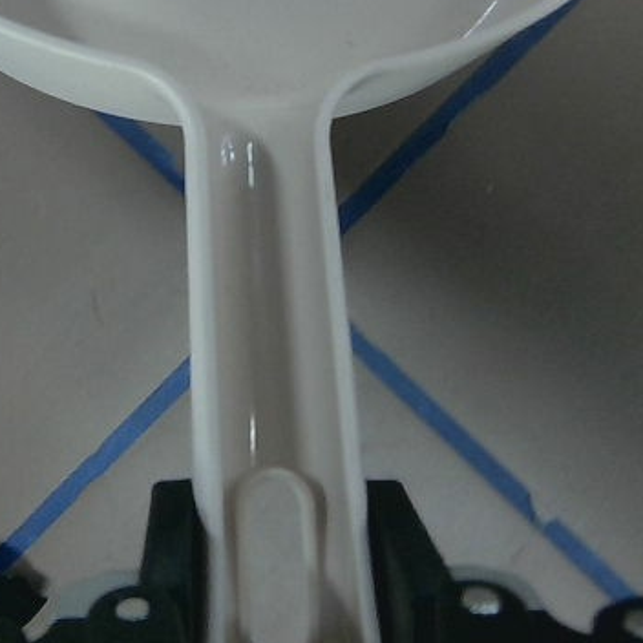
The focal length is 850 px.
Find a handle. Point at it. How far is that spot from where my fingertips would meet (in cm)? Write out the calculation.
Where the fingertips would meet: at (277, 540), depth ≈ 16.0 cm
Handle: at (273, 399), depth ≈ 15.1 cm
Ahead = object depth − fingertip depth = 15.1 − 16.0 = -0.9 cm
Right of the fingertips ≈ -0.1 cm
Down from the fingertips ≈ -2.9 cm
Straight-line distance = √(ahead² + right² + down²) = √((-0.9)² + (-0.1)² + (-2.9)²) = 3.0 cm
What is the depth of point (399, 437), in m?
0.374
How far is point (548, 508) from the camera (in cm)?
37.2
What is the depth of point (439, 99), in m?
0.367
